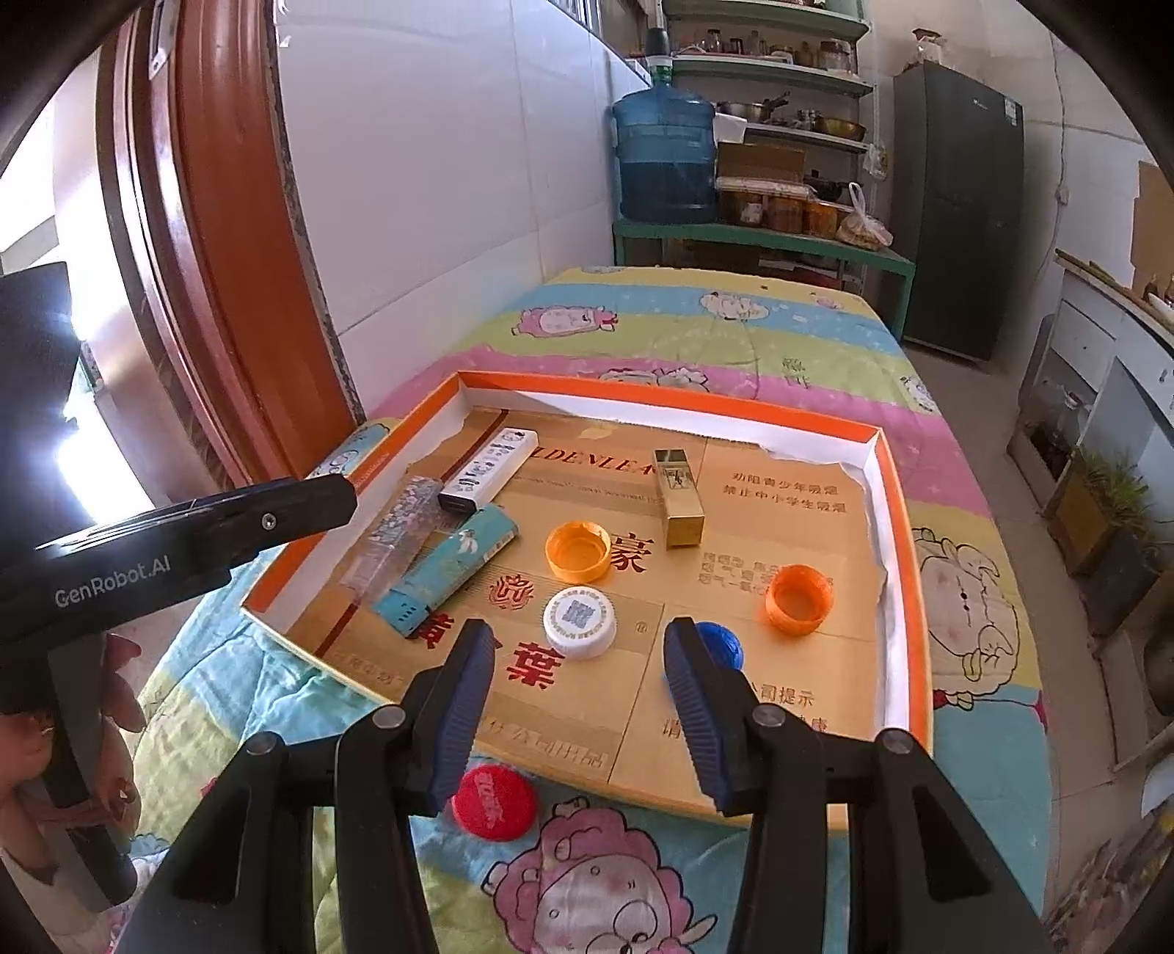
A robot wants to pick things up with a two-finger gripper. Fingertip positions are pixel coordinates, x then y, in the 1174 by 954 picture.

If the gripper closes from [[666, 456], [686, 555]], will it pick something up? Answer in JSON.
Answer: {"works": true}

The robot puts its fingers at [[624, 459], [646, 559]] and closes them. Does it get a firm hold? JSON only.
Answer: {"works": false, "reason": "misses"}

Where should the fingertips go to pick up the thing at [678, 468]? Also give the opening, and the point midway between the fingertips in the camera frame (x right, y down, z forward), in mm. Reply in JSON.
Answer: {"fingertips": [[636, 502], [710, 498]], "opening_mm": 40, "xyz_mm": [48, -7, 236]}

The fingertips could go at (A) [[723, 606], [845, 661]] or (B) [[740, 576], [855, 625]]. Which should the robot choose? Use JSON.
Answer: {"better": "B", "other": "slips"}

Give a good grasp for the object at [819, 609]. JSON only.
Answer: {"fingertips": [[748, 580], [845, 629]]}

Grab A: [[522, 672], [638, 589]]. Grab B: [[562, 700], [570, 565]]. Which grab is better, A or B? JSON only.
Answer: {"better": "A", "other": "blocked"}

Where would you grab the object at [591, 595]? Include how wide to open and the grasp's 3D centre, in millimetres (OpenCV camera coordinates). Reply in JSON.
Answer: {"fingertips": [[522, 636], [638, 616]], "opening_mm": 51, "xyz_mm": [-1, 49, 188]}

